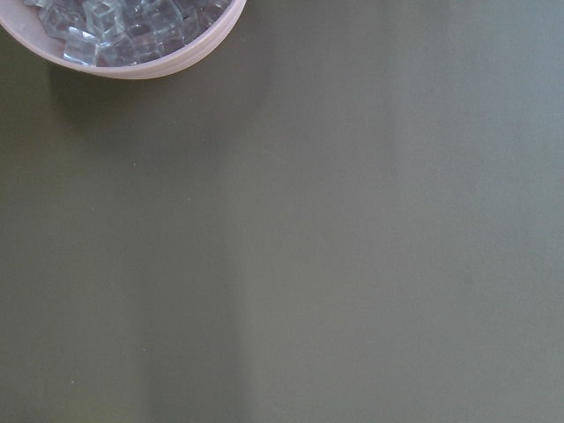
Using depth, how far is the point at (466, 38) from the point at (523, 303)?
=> 23.5 centimeters
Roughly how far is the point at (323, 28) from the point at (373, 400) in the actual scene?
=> 32.7 centimeters
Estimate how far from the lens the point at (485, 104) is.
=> 35.2 centimeters
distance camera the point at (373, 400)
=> 35.4 centimeters
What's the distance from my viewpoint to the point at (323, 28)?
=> 35.5 centimeters
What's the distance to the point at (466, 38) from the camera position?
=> 35.2 centimeters
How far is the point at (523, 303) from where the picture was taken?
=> 35.1 centimeters
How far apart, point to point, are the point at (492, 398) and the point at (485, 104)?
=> 25.5 centimeters
